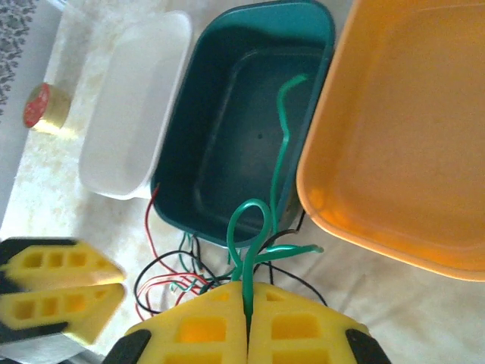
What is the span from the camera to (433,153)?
0.251m

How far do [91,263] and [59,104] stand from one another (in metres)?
0.511

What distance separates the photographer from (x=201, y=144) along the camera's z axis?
372mm

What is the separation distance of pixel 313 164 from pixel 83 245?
0.601 feet

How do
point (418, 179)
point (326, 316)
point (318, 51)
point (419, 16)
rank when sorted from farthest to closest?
1. point (318, 51)
2. point (419, 16)
3. point (418, 179)
4. point (326, 316)

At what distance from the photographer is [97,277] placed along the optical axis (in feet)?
0.616

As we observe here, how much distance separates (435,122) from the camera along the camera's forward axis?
25.5cm

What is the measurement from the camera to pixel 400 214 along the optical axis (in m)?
0.254

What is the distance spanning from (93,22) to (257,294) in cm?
73.0

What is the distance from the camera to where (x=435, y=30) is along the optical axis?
27.0 centimetres

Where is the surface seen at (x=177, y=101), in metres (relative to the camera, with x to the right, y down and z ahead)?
(-0.074, -0.094, 0.335)

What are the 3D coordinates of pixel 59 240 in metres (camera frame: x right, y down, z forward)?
(-0.121, 0.036, 0.195)

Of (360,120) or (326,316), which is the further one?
(360,120)

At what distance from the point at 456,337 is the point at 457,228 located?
81mm

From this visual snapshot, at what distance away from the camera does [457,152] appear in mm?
242

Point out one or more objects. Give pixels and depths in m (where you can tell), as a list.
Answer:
- teal plastic tray (220,129): 0.377 m
- thin green cable (285,148)

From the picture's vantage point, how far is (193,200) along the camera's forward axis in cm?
36.7

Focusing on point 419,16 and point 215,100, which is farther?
point 215,100
